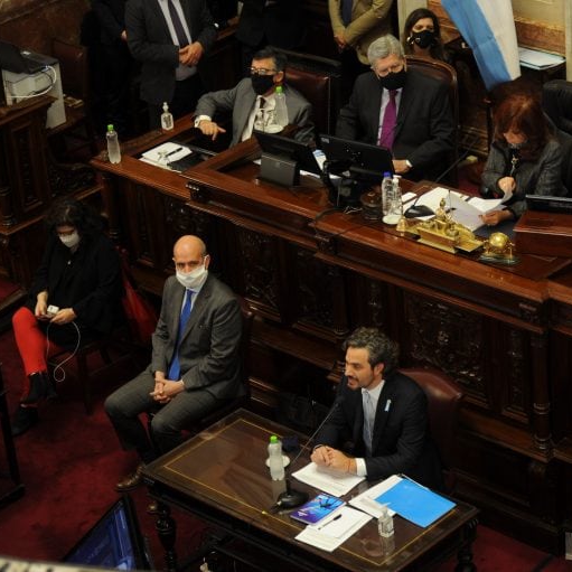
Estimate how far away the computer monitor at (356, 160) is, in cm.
1214.1
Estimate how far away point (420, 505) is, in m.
10.04
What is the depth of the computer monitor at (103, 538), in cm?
671.1
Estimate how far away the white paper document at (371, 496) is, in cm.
1005.5
